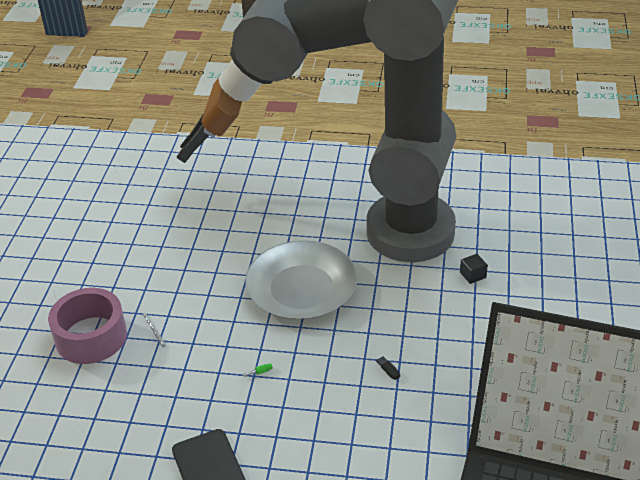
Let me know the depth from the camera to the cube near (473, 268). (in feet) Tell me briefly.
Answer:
The cube near (473, 268) is at a depth of 4.8 feet.
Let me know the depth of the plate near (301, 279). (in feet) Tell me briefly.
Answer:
The plate near (301, 279) is at a depth of 4.8 feet.
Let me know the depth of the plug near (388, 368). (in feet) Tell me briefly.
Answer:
The plug near (388, 368) is at a depth of 4.4 feet.
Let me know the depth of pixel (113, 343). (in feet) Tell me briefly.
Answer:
Pixel (113, 343) is at a depth of 4.5 feet.
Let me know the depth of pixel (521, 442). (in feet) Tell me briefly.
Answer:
Pixel (521, 442) is at a depth of 4.0 feet.
